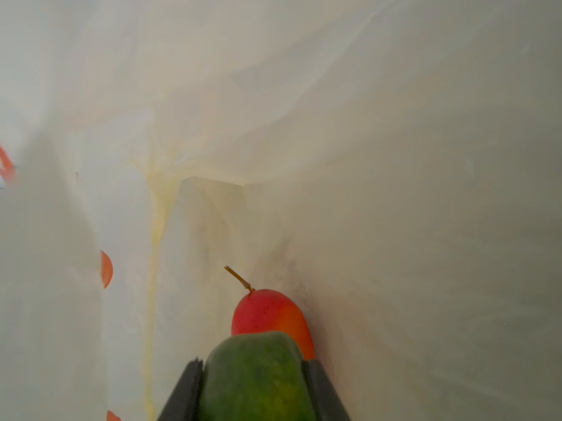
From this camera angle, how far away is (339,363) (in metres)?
0.190

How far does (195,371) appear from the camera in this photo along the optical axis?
8.5 cm

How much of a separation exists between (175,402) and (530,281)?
139mm

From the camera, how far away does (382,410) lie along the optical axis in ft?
0.562

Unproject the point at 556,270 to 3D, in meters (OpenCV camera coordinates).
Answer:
(0.104, 0.021, 0.127)

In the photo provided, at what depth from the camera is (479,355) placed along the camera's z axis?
143 mm

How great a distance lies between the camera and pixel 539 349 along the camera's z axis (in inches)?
5.11

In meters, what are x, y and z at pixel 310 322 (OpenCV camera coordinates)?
(0.018, 0.070, 0.207)

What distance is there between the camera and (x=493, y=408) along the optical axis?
0.456 ft

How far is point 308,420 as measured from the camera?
69mm

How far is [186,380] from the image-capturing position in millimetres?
82

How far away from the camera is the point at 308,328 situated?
0.661 feet

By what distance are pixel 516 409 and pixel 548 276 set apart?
5.2 centimetres

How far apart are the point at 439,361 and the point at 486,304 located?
0.111ft

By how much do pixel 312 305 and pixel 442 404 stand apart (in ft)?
0.266

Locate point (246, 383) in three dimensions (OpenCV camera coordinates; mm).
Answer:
(-8, 37, 69)
